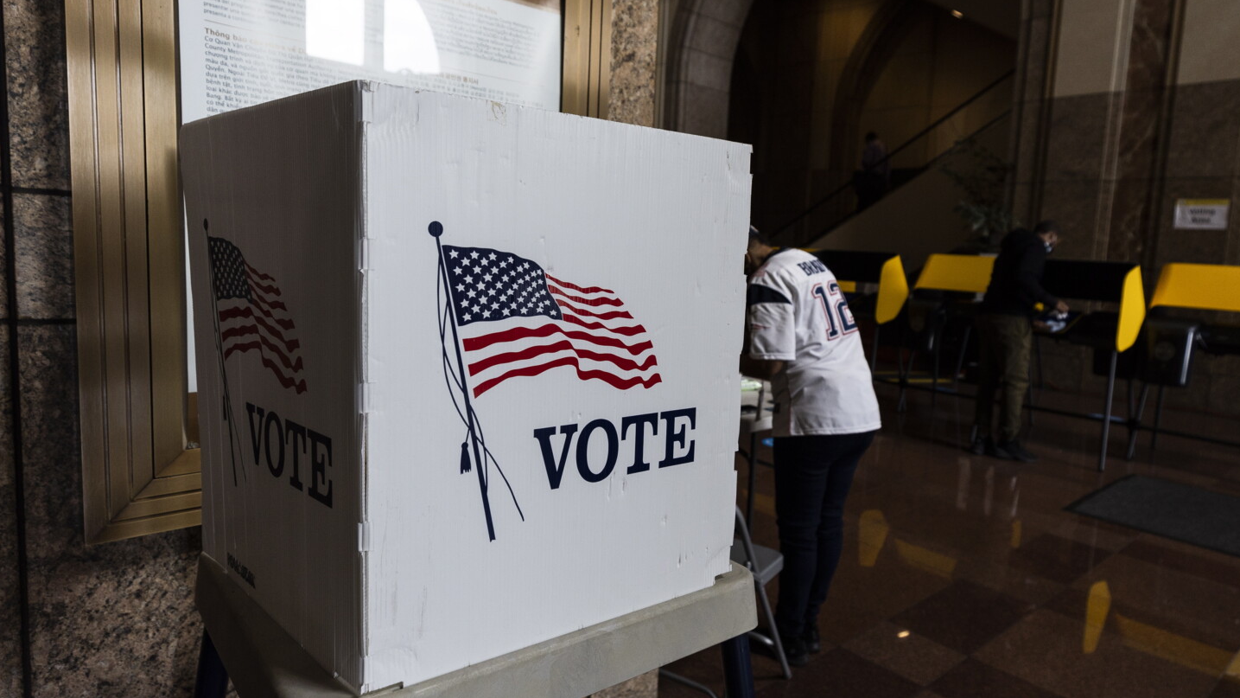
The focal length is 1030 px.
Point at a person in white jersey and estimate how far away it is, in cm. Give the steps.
Position in the image: (809, 422)
Edges: (798, 250), (816, 651)
Size in the image = √((816 − 798)² + (651 − 250)²) = 401 px
True size ≈ 136.0 cm
Depth = focal length × true size / size in the image = 1030 × 136.0 / 401 = 349.3 cm
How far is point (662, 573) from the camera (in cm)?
141.1
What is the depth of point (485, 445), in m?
1.231
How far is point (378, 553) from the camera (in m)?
1.170
